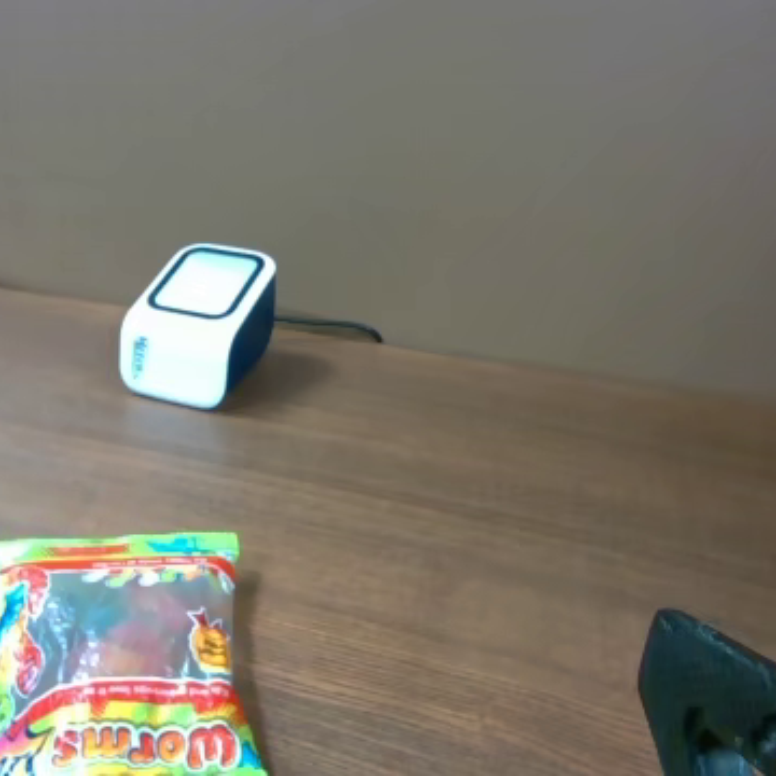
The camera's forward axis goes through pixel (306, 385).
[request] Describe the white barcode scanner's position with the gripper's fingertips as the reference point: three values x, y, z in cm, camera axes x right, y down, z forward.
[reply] (-7.7, -8.2, 40.9)
